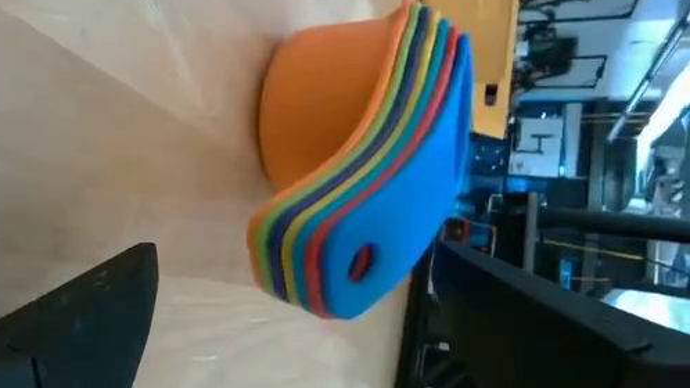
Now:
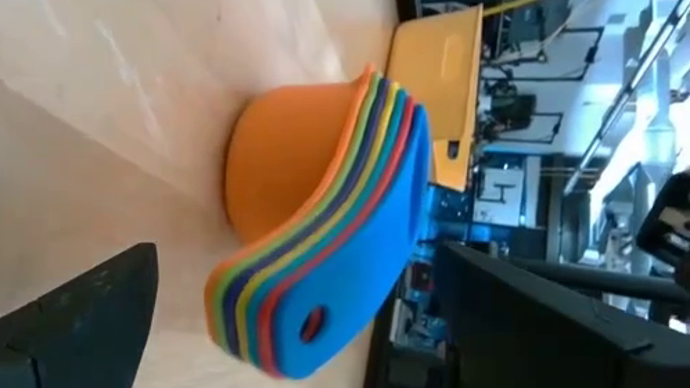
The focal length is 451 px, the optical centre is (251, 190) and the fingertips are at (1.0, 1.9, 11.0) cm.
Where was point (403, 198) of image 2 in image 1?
[449, 133]
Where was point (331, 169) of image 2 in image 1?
[373, 104]
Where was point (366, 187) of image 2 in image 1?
[410, 122]
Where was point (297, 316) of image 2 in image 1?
[344, 255]
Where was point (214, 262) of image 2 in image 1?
[252, 209]
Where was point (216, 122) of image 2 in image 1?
[246, 67]
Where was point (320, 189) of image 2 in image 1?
[362, 125]
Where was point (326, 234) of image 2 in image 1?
[370, 172]
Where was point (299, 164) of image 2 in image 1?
[337, 103]
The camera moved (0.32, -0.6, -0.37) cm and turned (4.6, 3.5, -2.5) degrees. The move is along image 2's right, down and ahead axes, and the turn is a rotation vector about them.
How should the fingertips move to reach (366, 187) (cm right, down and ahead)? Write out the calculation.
Same point in image 1: (410, 122)
Lens distortion: small
Corrected for the turn = (410, 122) rotated by (-4.6, -3.5, 2.5) degrees = (380, 166)
Disparity in y = 166 − 187 = -21 px
Pixels from centre = 166 − 190 = -24 px
Depth = (focal length × move down − pixels from centre × move ahead) / disparity = (451 × (-0.6) − (-24) × (-0.37)) / (-21) = (-270.6 − 8.88) / (-21) = -279.48 / (-21) = 13.3 cm
Right of the camera = (x − centre x) × depth / focal length = (366 − 251) × 13.3 / 451 = 3.4 cm
Down from the camera = (y − centre y) × depth / focal length = (187 − 190) × 13.3 / 451 = -0.1 cm
From the fingertips = (right, down, depth) − fingertips = (3.4, -0.1, 13.3) − (1.0, 1.9, 11.0) = (2.4, -2.0, 2.3) cm
Between the fingers? no
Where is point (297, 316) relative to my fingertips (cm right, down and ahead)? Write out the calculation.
Same point in image 1: (344, 255)
Lens distortion: small
Corrected for the turn = (344, 255) rotated by (-4.6, -3.5, 2.5) degrees = (313, 295)
Disparity in y = 295 − 316 = -21 px
Pixels from centre = 295 − 190 = 105 px
Depth = (focal length × move down − pixels from centre × move ahead) / disparity = (451 × (-0.6) − 105 × (-0.37)) / (-21) = (-270.6 − (-38.85)) / (-21) = -231.75 / (-21) = 11.0 cm
Right of the camera = (x − centre x) × depth / focal length = (297 − 251) × 11.0 / 451 = 1.1 cm
Down from the camera = (y − centre y) × depth / focal length = (316 − 190) × 11.0 / 451 = 3.1 cm
From the fingertips = (right, down, depth) − fingertips = (1.1, 3.1, 11.0) − (1.0, 1.9, 11.0) = (0.1, 1.2, 0.0) cm
Between the fingers? maybe
